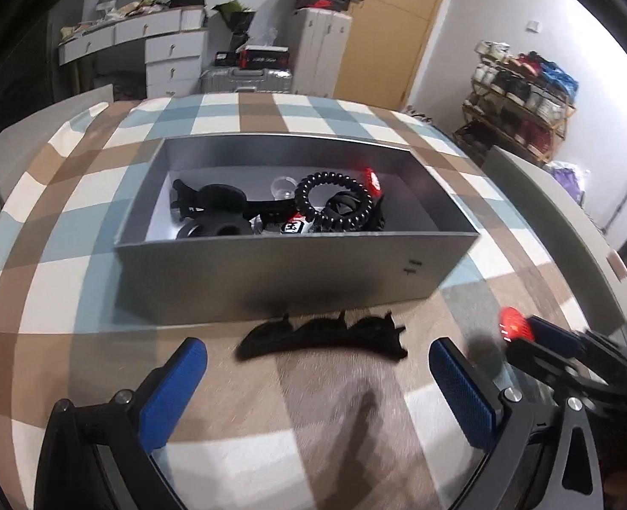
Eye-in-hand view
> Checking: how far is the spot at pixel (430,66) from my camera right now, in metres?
1.744 metres from the camera.
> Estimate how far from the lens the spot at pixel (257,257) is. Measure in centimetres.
Approximately 10.2 centimetres.
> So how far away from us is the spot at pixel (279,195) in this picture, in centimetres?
18.2 centimetres, roughly.
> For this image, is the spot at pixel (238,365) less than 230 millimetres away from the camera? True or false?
True.
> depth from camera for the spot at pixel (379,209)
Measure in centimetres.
Its depth is about 17.2 centimetres.
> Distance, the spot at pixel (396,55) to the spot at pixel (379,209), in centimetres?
Around 237.4 centimetres, point to point.
